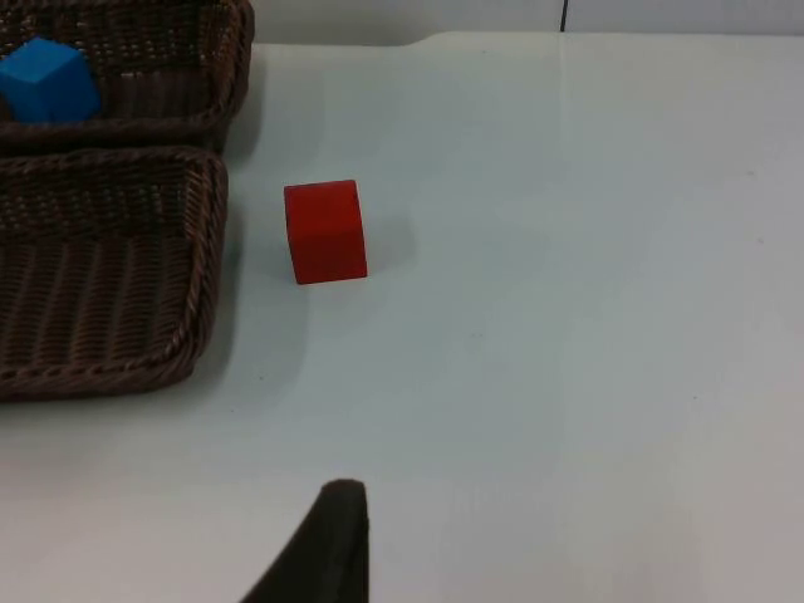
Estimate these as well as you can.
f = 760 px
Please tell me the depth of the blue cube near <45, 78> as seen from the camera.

It's about 575 millimeters away.

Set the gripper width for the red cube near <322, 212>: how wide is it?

48 millimeters, roughly.

